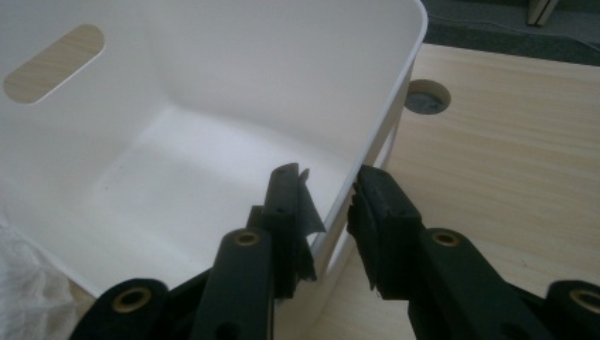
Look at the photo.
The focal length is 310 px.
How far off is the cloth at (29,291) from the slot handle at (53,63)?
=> roughly 30.9 cm
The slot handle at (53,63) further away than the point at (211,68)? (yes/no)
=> yes
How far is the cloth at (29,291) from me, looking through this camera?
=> Maybe 24.3 cm.
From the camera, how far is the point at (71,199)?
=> About 27.0 cm from the camera.
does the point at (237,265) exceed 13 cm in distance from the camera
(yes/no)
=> no
